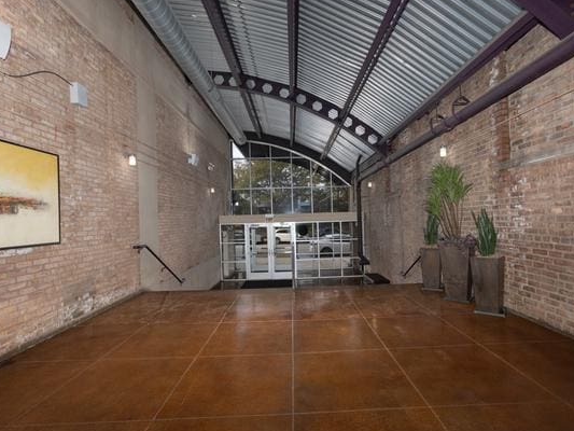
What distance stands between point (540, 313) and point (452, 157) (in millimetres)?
2839

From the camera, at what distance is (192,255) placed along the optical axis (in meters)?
9.15

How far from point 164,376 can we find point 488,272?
145 inches

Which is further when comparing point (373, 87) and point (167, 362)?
point (373, 87)

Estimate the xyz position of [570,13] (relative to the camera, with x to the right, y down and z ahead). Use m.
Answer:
(2.50, -1.78, 2.96)

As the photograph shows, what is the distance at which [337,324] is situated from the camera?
3.97 metres

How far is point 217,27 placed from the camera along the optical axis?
5525mm

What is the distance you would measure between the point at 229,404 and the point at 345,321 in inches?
80.6

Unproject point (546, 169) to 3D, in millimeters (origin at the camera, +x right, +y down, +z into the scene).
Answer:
(2757, -486, 3552)

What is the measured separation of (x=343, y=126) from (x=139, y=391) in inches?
298

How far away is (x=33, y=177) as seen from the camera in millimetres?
3670

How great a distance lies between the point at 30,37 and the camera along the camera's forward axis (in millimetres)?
3720

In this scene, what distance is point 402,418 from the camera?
209cm

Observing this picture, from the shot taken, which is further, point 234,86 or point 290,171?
point 290,171

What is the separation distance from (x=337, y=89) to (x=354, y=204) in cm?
804

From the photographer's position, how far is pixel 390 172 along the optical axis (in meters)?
9.68

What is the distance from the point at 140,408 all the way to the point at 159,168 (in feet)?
18.2

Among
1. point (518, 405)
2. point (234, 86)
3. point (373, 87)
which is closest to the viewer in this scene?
point (518, 405)

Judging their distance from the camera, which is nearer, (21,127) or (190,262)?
(21,127)

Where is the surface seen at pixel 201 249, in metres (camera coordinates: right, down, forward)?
(-2.44, 0.98, 10.11)

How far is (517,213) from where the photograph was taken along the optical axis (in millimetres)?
4020

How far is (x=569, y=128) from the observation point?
3.25 meters

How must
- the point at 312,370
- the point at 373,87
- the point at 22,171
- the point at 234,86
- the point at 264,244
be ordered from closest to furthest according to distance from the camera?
the point at 312,370, the point at 22,171, the point at 373,87, the point at 234,86, the point at 264,244
